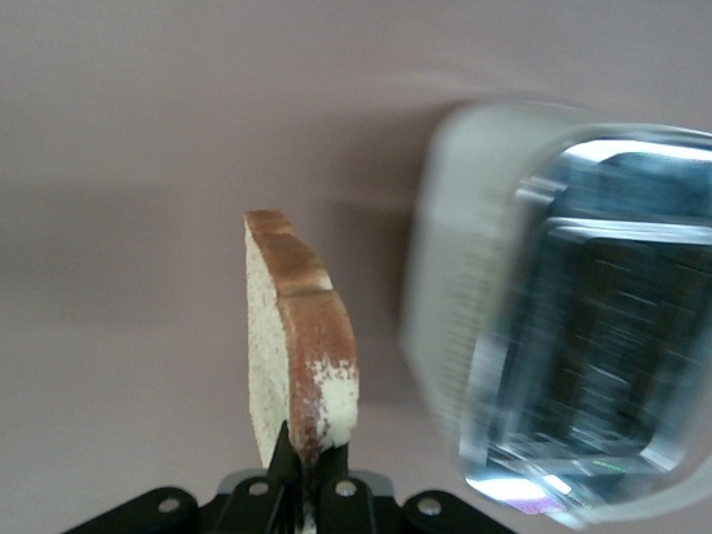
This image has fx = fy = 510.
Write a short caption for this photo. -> A robot gripper holds a slice of bread beside a blurry cream and chrome toaster.
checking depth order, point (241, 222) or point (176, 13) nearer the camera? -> Point (176, 13)
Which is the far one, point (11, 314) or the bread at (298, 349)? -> Point (11, 314)
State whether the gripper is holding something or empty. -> Holding something
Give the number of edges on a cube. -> 12
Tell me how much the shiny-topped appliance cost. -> Can't tell from the photo
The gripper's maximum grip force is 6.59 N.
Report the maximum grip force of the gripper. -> 6.59 N
